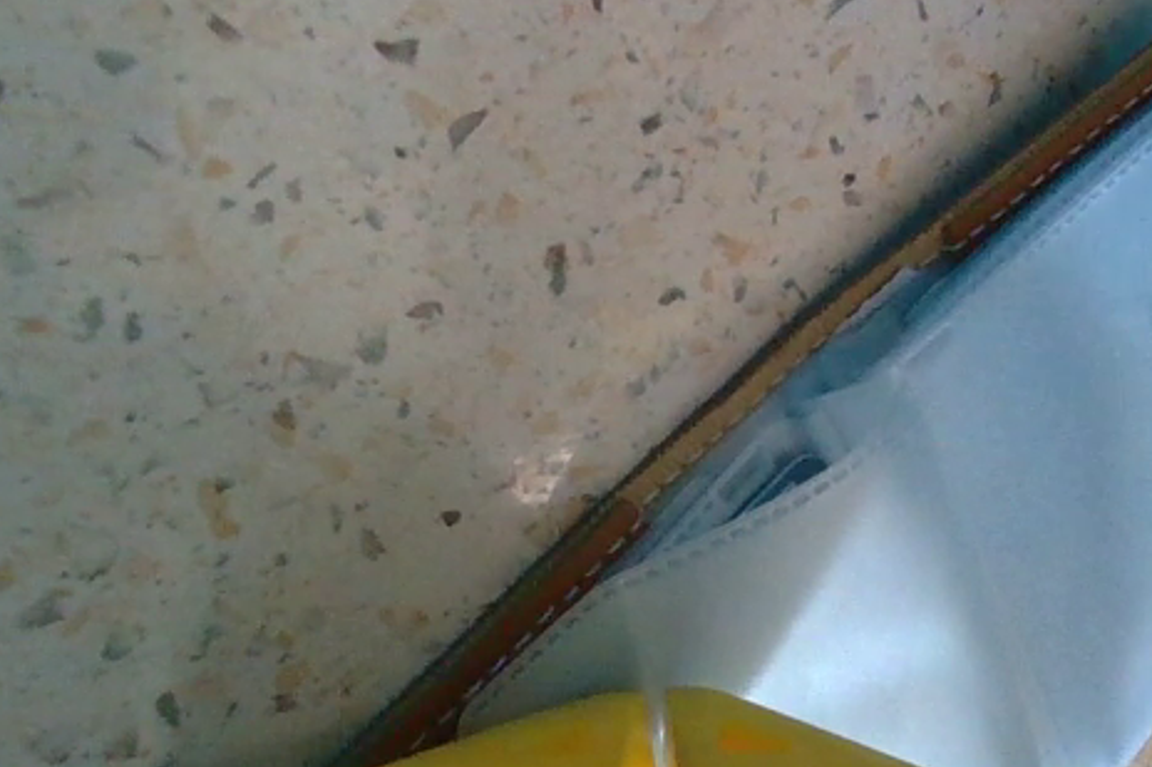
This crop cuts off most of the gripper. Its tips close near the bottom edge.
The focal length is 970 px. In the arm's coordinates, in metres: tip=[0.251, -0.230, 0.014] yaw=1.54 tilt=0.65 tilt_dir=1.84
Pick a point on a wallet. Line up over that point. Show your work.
Wallet: at (976, 517)
Going straight down, the gripper lands at: (605, 699)
Error right in the image ≈ 0.042 m
Error up in the image ≈ 0.013 m
Image right, in the arm's axes = (cos(yaw), sin(yaw)) = (cos(1.54), sin(1.54)) = (0.031, 1.000)
Image up, in the arm's axes = (-sin(yaw), cos(yaw)) = (-1.000, 0.031)
Move = error right · image right + error up · image up = 0.042 · (0.031, 1.000) + 0.013 · (-1.000, 0.031) = (-0.012, 0.042) m
Target = tip + move = (0.251, -0.230) + (-0.012, 0.042) = (0.239, -0.188) m
Length of the move = √((-0.012)² + 0.042²) = 0.044 m
Lined up to begin with (within 0.02 m)? 0.044 ≥ 0.02, so no
